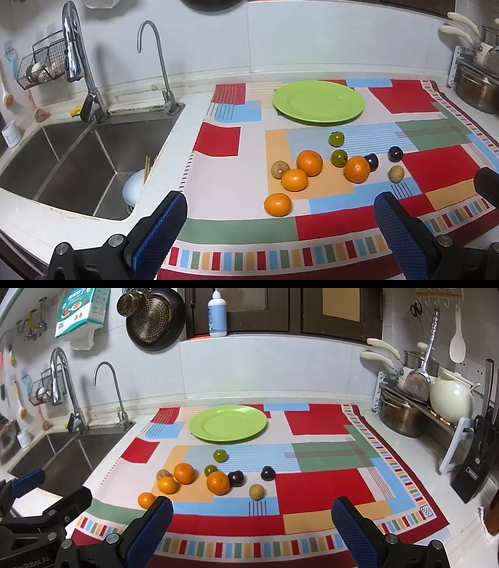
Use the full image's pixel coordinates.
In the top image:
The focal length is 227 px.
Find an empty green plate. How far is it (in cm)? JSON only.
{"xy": [318, 102], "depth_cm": 55.0}
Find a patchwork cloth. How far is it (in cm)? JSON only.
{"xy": [224, 185], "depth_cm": 33.3}
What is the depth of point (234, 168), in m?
0.364
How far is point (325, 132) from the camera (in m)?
0.446
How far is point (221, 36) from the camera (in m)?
0.566
